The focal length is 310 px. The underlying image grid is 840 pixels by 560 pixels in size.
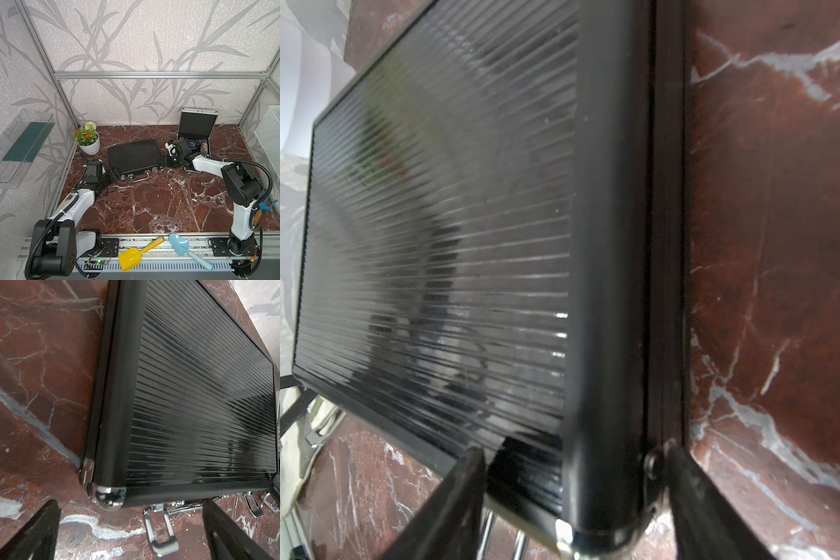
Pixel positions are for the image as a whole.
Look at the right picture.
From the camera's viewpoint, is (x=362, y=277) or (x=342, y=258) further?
(x=342, y=258)

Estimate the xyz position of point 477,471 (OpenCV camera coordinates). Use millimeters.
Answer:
(-21, 46, 82)

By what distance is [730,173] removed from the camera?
4.78 inches

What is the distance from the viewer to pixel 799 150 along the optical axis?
0.108 metres

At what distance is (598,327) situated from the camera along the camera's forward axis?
81mm

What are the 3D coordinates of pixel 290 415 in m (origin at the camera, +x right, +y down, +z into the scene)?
(-0.240, 0.113, 0.291)

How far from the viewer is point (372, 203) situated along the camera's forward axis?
18.9cm

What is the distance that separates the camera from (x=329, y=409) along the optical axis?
1.191ft

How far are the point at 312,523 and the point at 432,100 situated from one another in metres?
0.510

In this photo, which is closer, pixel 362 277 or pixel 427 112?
pixel 427 112

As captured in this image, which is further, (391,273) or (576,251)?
(391,273)

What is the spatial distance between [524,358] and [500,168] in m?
0.064

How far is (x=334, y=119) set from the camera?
0.809 feet

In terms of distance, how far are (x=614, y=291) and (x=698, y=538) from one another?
5.1 cm

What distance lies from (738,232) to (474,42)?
0.433ft

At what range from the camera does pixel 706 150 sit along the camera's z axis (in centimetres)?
12.8

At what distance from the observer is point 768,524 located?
4.16 inches
